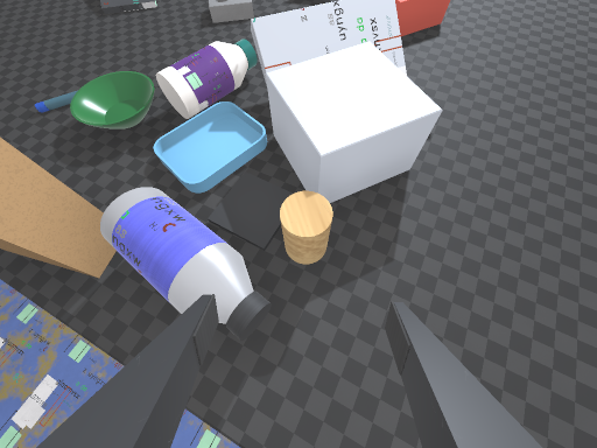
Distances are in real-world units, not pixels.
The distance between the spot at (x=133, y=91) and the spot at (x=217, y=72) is 4 inches.
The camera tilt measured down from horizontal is 63°.
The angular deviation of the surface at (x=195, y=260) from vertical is 83°.
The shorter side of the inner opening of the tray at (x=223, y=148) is 3 inches.
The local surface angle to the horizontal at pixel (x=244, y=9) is 89°.
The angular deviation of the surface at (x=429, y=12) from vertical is 0°.
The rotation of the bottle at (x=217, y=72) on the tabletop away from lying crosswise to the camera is 46°.
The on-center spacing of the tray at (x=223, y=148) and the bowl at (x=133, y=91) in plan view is 5 inches.
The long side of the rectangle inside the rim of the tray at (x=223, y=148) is 4 inches.
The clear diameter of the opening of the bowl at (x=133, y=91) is 3 inches.
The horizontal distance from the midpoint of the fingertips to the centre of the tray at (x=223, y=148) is 8 inches.
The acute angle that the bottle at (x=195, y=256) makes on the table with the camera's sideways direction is 38°.
